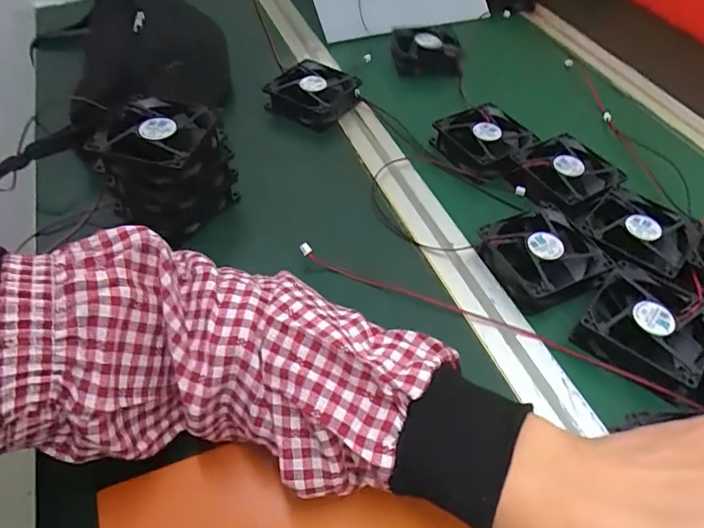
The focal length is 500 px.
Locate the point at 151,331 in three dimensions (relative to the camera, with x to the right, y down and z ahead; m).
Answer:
(-0.099, 0.033, 0.246)

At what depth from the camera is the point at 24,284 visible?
8.40 inches

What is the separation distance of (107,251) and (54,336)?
0.049m

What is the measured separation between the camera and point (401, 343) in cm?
25.3

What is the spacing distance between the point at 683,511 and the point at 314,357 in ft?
0.521

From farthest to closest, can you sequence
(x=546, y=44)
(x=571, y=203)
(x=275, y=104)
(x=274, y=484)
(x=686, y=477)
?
(x=546, y=44) → (x=275, y=104) → (x=571, y=203) → (x=274, y=484) → (x=686, y=477)

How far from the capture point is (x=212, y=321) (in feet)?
0.812

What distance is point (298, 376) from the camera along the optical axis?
23.4 centimetres

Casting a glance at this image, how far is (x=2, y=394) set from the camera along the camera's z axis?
7.80 inches

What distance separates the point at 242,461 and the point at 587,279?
0.920 feet

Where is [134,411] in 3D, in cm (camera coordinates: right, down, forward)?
(-10.9, 7.4, 25.1)

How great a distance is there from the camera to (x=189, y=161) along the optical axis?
1.244ft

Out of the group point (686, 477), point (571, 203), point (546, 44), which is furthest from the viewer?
point (546, 44)

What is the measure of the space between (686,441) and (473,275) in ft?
0.704

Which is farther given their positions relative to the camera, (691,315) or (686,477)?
(691,315)

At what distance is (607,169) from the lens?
471 millimetres

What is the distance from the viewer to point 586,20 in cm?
78.3

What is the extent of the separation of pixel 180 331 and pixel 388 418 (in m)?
0.109

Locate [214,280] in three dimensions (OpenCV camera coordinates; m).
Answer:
(-0.073, 0.009, 0.265)

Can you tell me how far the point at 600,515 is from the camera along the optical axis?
196mm

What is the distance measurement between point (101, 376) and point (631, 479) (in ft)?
0.748

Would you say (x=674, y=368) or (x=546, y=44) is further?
(x=546, y=44)
